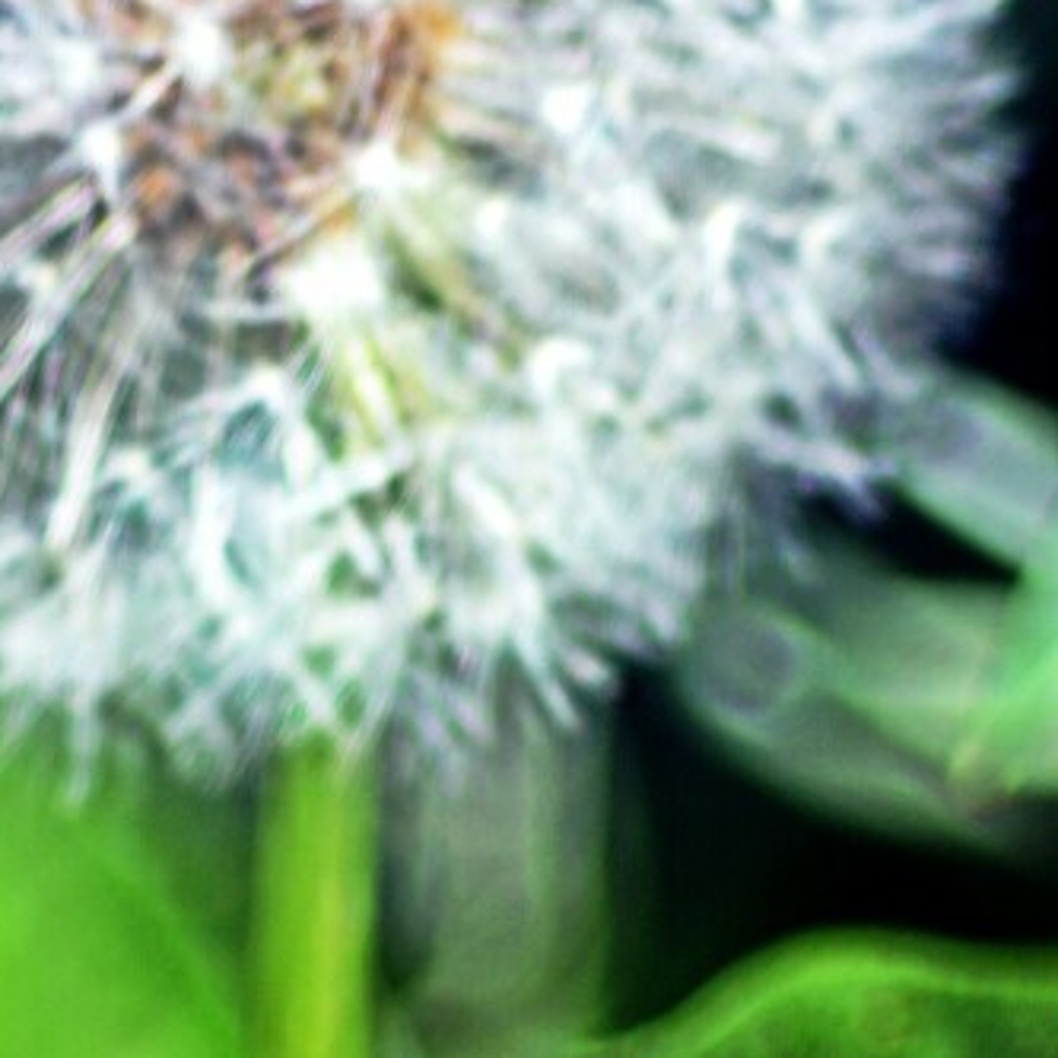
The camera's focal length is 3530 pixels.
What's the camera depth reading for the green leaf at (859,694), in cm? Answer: 12.2
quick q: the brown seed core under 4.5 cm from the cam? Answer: No
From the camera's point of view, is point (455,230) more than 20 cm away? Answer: No
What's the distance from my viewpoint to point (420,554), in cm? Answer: 10.3
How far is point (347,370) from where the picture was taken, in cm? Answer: 10.2
